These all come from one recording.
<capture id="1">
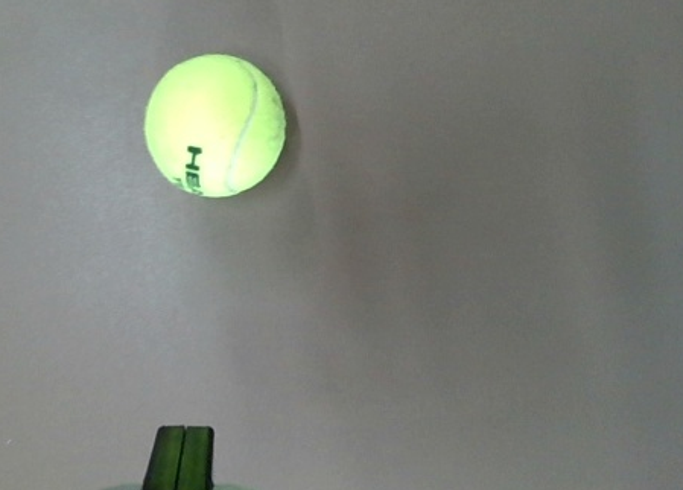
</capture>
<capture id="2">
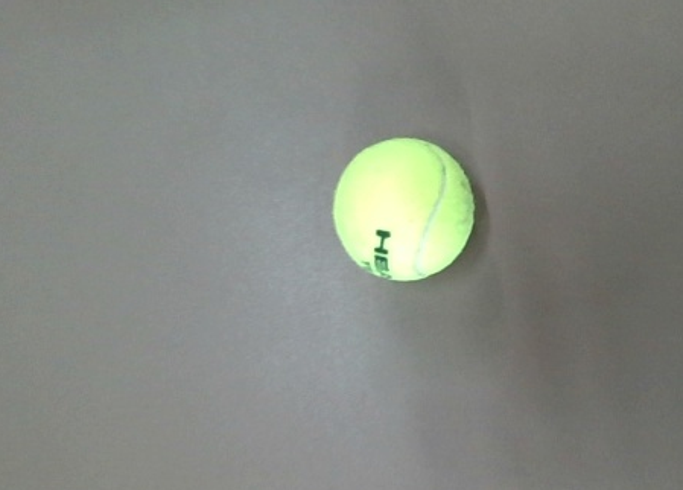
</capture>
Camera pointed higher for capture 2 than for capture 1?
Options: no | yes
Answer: yes
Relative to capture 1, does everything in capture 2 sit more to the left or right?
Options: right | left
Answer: right
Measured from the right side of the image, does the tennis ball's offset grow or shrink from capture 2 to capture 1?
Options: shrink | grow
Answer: grow
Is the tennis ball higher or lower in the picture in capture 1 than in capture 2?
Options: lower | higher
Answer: higher
